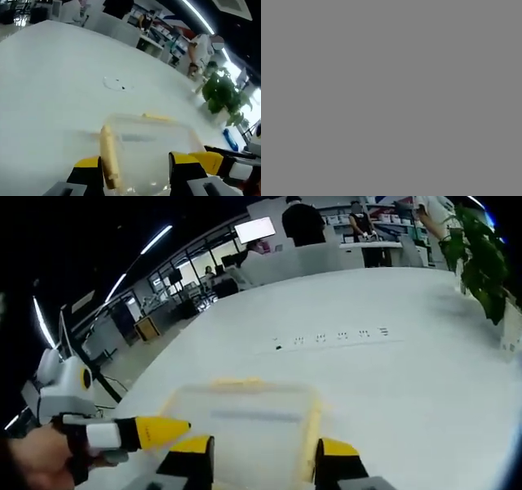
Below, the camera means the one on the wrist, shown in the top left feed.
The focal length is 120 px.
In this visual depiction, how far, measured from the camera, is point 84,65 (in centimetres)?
31.0

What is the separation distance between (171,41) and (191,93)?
362.5cm

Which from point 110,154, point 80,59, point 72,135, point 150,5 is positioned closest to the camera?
point 110,154

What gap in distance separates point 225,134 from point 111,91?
2.367 ft

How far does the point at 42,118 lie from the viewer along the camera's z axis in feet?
0.464

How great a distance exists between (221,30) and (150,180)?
496.6 centimetres

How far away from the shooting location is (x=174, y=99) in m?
0.454

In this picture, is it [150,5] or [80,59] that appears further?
[150,5]

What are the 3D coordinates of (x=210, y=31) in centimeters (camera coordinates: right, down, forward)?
(298.5, -258.5, 300.7)

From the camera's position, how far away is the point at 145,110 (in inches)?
11.56

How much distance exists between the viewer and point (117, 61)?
1.457 feet

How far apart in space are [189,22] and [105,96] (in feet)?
19.279

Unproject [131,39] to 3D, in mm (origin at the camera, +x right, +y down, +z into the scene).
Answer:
(5, -466, 842)

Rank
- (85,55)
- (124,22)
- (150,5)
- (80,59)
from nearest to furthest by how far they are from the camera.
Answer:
1. (80,59)
2. (85,55)
3. (124,22)
4. (150,5)

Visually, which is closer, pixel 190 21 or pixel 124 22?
pixel 124 22

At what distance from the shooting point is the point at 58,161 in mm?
112

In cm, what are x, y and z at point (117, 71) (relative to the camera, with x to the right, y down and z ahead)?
(-4.5, -9.2, 38.2)

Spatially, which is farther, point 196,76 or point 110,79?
point 196,76

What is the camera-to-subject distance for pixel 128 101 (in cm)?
28.7

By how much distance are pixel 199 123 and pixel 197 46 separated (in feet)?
3.804

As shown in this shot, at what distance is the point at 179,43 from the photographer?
4.520 meters

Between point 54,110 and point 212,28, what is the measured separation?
490.2cm

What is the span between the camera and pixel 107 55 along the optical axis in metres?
0.449
